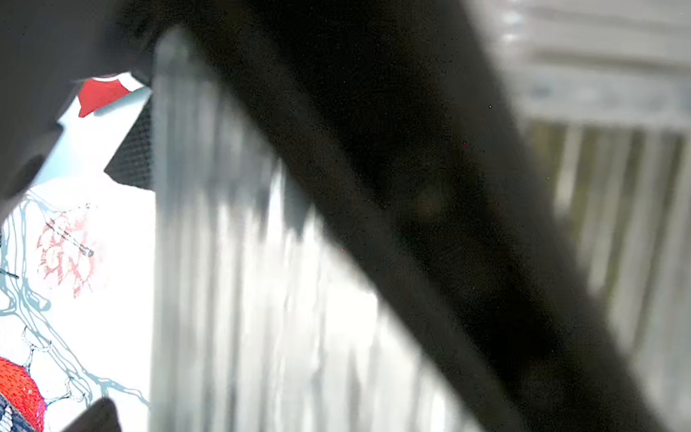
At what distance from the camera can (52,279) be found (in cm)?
58.0

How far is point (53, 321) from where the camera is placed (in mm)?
589

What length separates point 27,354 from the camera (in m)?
0.59

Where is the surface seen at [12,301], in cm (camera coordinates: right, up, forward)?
(-39.2, -8.9, 57.9)

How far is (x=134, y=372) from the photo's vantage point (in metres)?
0.61

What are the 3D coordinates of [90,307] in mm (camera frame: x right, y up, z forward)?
(-306, -98, 592)

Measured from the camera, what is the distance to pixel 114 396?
613mm

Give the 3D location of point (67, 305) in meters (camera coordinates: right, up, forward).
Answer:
(-0.332, -0.095, 0.588)

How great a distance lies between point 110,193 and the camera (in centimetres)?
57.1

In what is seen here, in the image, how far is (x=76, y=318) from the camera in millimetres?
592

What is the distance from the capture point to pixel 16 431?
1.989 feet

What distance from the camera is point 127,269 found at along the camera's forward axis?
0.59 meters
